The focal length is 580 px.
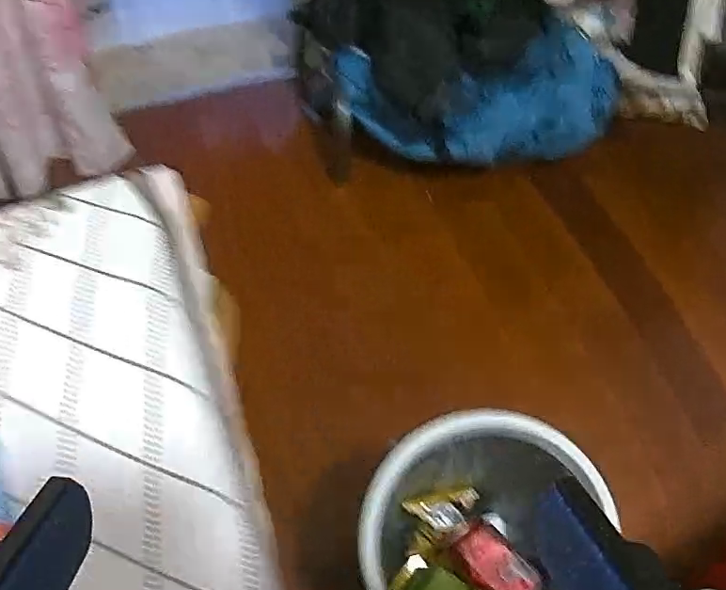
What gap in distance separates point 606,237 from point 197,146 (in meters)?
0.831

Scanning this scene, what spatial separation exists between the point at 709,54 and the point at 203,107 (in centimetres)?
159.3

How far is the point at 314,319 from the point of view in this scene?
895 mm

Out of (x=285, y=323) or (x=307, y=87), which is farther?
(x=307, y=87)

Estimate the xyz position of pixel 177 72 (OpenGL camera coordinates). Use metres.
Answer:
(-0.428, 0.529, -1.244)

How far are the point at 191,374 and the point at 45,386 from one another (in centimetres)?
9.9

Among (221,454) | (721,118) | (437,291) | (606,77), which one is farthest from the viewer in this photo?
(721,118)

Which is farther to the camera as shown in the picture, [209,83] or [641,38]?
[209,83]

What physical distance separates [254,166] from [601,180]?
736mm

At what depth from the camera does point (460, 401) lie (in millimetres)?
841

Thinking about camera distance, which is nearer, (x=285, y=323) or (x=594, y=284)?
(x=285, y=323)

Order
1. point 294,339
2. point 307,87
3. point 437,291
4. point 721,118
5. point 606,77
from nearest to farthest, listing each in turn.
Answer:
point 294,339 → point 437,291 → point 606,77 → point 307,87 → point 721,118

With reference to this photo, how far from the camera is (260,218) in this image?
1003mm

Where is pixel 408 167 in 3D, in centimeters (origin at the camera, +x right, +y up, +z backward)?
(9.2, 24.9, -111.6)

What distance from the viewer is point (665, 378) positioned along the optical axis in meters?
0.902

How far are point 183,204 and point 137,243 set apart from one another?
0.071m

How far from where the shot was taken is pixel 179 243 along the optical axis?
431mm

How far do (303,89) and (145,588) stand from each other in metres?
1.149

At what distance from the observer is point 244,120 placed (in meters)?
1.157

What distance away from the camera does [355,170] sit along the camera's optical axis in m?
1.095

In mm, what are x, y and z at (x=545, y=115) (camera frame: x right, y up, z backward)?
(347, 336, -1012)

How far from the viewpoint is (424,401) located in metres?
0.835

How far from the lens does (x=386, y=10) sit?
946 mm
